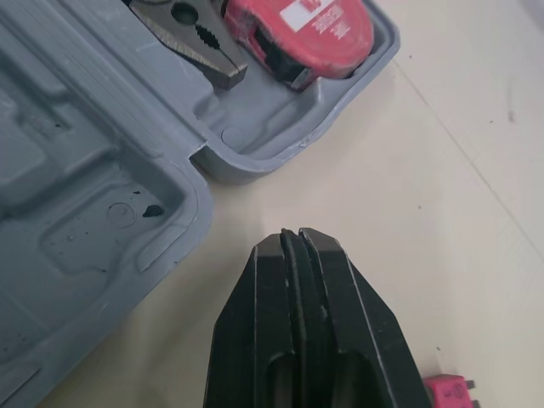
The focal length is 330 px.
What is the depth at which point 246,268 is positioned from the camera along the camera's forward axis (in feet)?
0.26

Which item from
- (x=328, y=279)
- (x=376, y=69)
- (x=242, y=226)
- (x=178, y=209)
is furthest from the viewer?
(x=376, y=69)

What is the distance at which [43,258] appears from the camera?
0.278ft

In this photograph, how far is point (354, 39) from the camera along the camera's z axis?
142 mm

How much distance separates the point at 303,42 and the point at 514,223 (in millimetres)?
170

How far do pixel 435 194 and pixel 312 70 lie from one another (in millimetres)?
96

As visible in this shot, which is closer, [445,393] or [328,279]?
[328,279]

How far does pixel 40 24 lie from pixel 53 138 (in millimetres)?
34

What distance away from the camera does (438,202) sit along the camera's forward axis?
0.17 metres

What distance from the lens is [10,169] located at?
0.08m

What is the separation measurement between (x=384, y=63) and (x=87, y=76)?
125mm

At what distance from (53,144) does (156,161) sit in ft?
0.09

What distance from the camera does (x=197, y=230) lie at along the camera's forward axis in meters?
0.09

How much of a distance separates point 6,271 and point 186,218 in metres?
0.05

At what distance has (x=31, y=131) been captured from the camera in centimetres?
8.8

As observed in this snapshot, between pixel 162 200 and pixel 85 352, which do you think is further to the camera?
pixel 162 200

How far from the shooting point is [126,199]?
97mm

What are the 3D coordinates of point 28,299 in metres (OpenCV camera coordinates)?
(-0.060, 0.024, 0.080)

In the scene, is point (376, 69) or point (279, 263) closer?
point (279, 263)

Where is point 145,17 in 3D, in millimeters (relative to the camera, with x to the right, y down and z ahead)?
(-44, -64, 113)

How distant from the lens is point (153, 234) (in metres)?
0.09

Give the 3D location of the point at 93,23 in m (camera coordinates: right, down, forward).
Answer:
(-0.055, -0.055, 0.100)

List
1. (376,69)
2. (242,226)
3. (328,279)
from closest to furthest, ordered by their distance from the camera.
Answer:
(328,279) → (242,226) → (376,69)
